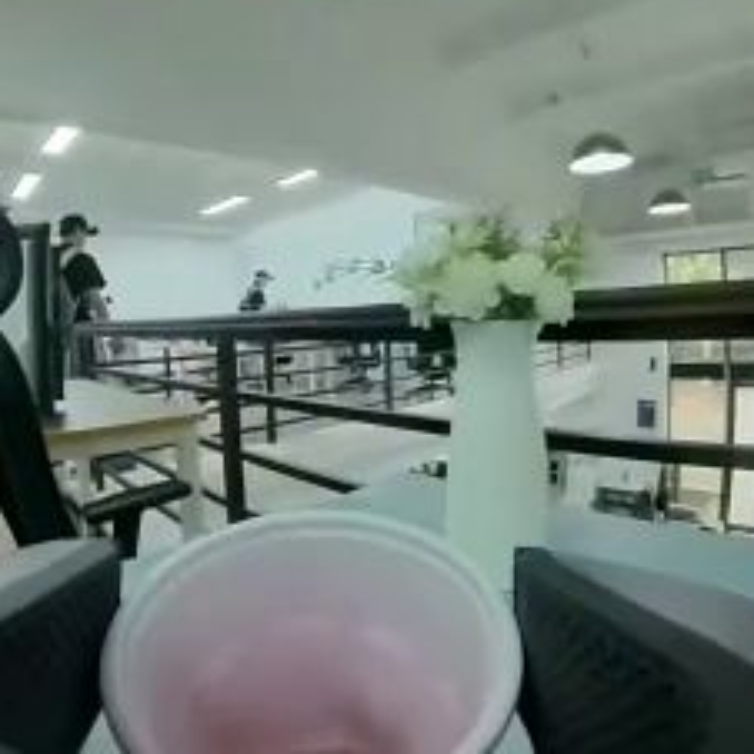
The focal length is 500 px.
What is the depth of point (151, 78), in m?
3.142
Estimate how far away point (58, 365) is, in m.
1.287
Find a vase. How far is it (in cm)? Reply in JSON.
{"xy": [498, 435], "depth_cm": 41.8}
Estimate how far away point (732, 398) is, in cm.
595.2
